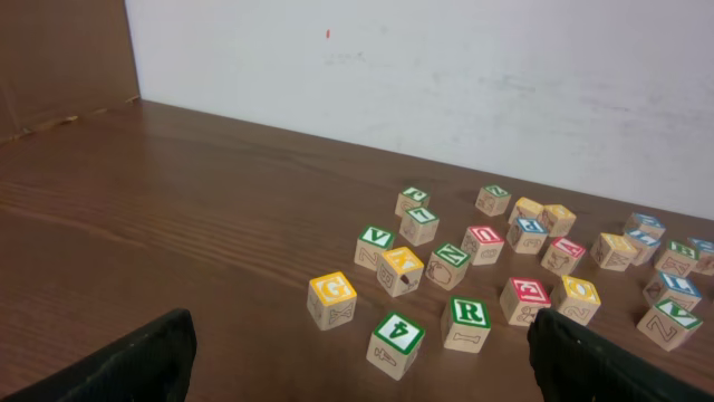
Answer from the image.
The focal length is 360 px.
[request] What is the depth gap between the gripper fingertips and the block at pixel [397, 335], along the approach direction only? Round it.
[reply] 12 centimeters
[request] how far left-right is the block at pixel [397, 335] relative to the hand
Round it.
[reply] 3 centimeters to the right
[request] in my own camera frame should I move up or down so I'm pointing straight at the block at pixel [397, 335]
[reply] down
